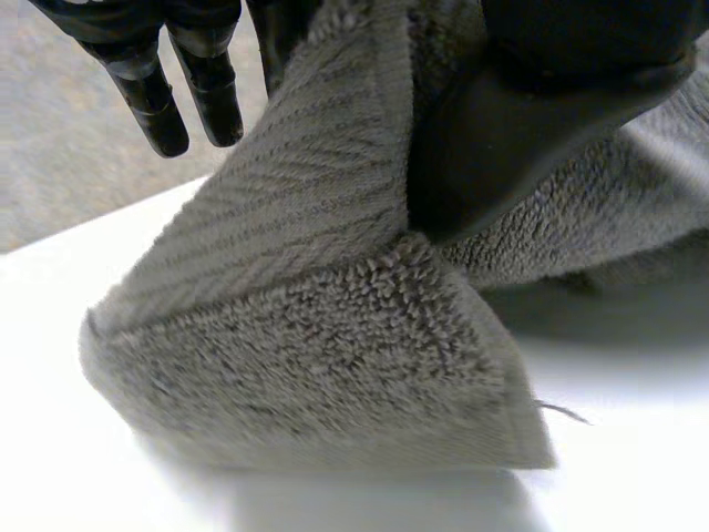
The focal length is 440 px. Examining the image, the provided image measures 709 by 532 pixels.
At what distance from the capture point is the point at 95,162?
58.6 cm

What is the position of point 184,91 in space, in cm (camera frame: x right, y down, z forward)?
(-23.0, -24.0, 58.1)

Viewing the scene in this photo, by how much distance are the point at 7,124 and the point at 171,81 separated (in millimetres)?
206

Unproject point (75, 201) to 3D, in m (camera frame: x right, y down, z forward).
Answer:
(-0.387, -0.095, 0.597)

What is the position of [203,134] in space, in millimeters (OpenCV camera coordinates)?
(-215, -191, 611)

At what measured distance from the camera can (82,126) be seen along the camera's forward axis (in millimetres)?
565

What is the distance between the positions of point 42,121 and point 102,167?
84 millimetres

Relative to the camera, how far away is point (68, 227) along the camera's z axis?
0.605 m

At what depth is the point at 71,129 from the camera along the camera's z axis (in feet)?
1.844

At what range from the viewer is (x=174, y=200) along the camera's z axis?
56.3 cm

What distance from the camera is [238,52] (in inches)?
23.09

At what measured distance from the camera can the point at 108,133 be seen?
1.894 ft

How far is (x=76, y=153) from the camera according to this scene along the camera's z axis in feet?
1.888

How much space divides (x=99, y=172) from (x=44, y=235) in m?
0.118

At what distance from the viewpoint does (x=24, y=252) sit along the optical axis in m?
0.551
